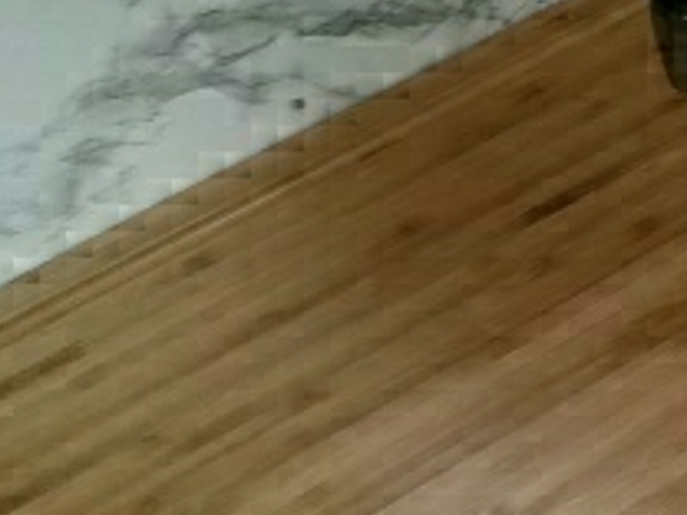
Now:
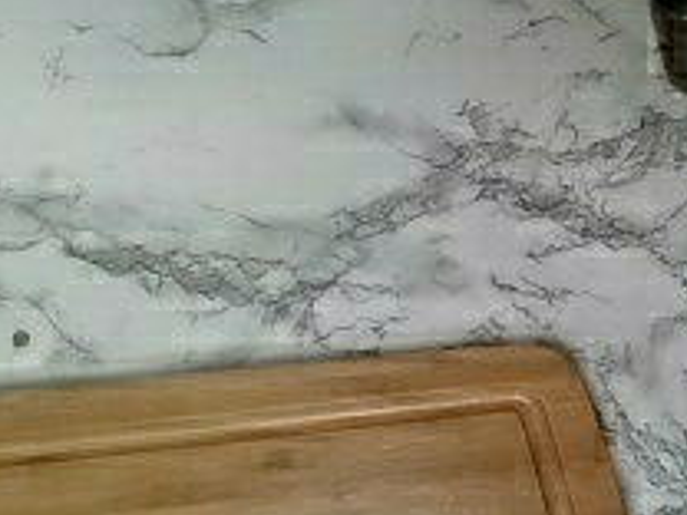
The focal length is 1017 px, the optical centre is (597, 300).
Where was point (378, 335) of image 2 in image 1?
[542, 3]
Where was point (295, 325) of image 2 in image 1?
[485, 19]
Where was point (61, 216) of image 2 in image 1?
[281, 13]
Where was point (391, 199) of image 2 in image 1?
out of view
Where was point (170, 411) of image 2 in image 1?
[439, 91]
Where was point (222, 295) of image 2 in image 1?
[425, 20]
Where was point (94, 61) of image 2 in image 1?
out of view
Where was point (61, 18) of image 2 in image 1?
out of view
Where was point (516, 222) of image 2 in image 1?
out of view
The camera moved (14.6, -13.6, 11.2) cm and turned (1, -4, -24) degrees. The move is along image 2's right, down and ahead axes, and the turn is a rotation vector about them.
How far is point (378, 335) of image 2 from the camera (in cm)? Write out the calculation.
Same point in image 1: (542, 3)
Lens distortion: small
With the camera's turn undone = (542, 3) rotated by (-1, 4, 24) degrees = (733, 39)
Parallax in x = 733 - 378 = 355 px
Pixels from centre = 733 - 597 = 136 px
Depth = (focal length · move right - pixels from centre · move ahead) / parallax = (1017 · 14.6 - 136 · 11.2) / 355 = (14848.2 - 1523.2) / 355 = 13325 / 355 = 37.5 cm
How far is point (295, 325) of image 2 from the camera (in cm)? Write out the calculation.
Same point in image 1: (485, 19)
Lens distortion: small
With the camera's turn undone = (485, 19) rotated by (-1, 4, 24) degrees = (674, 31)
Parallax in x = 674 - 295 = 379 px
Pixels from centre = 674 - 597 = 77 px
Depth = (focal length · move right - pixels from centre · move ahead) / parallax = (1017 · 14.6 - 77 · 11.2) / 379 = (14848.2 - 862.4) / 379 = 13985.8 / 379 = 36.9 cm
